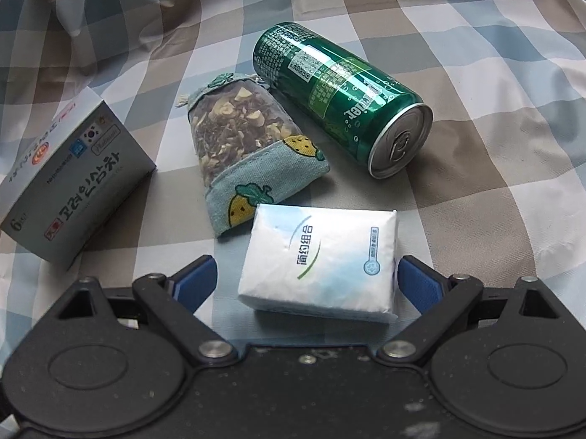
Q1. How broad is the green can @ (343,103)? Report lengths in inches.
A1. 2.0 inches

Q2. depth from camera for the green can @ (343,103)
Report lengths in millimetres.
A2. 174 millimetres

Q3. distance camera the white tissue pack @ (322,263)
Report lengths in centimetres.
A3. 12.2 centimetres

